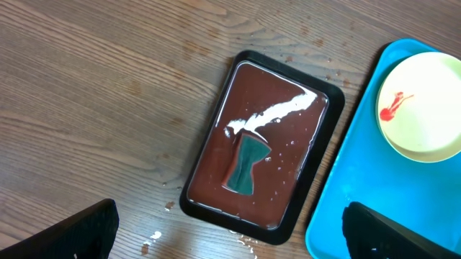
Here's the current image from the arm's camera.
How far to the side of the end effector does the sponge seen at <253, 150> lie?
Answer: Estimate: 4 centimeters right.
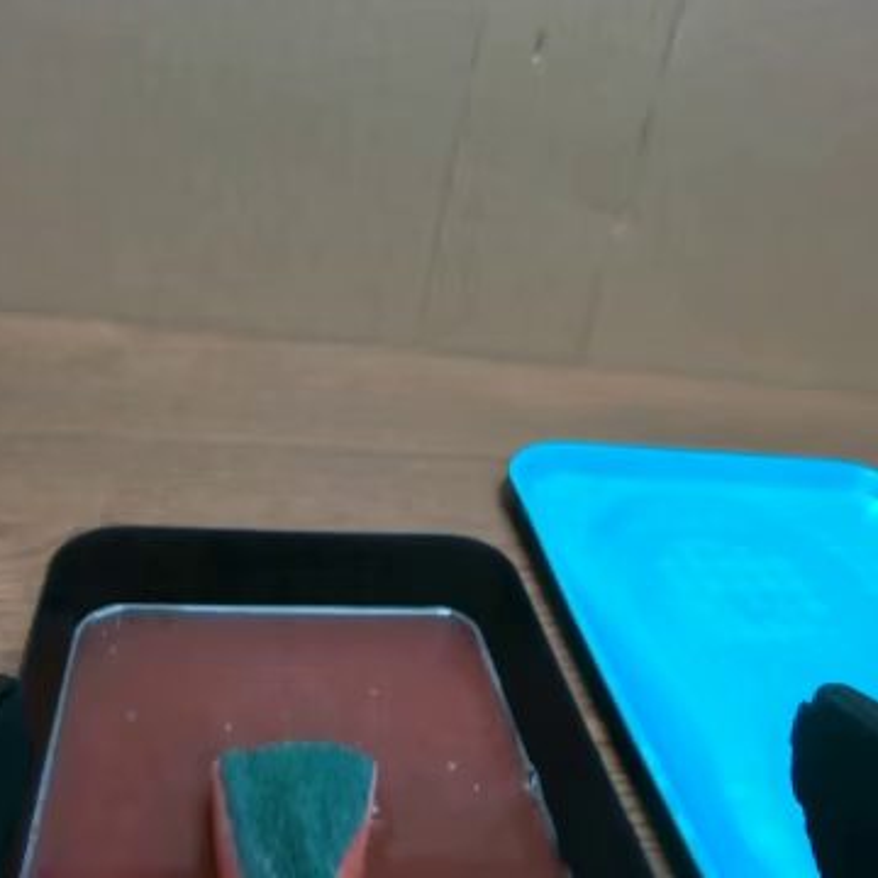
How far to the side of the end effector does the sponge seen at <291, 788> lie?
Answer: Estimate: 4 centimeters left.
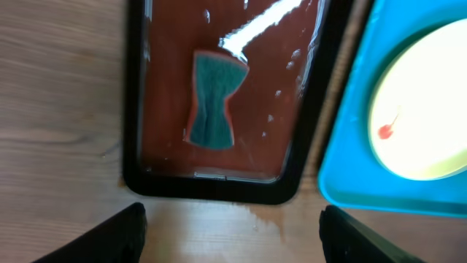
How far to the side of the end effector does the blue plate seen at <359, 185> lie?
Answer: Estimate: 17 centimeters right.
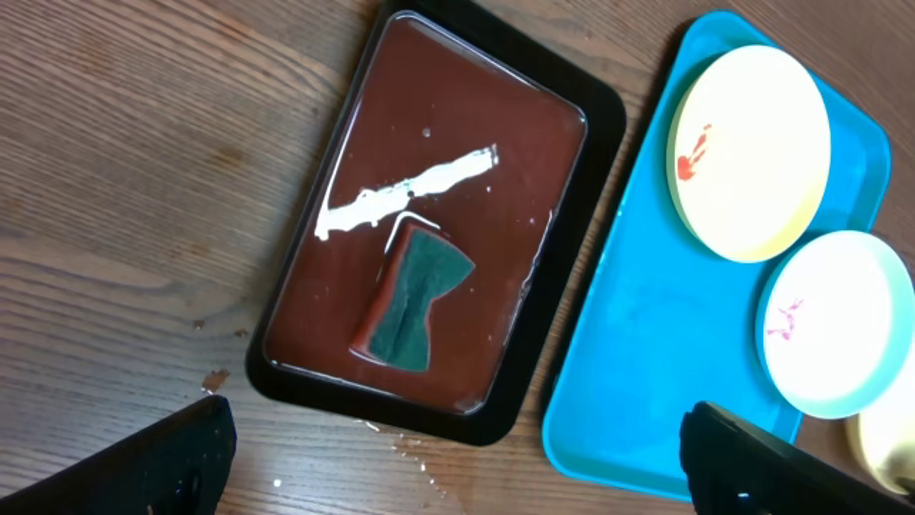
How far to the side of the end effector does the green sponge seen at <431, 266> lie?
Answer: Estimate: 2 centimeters left.
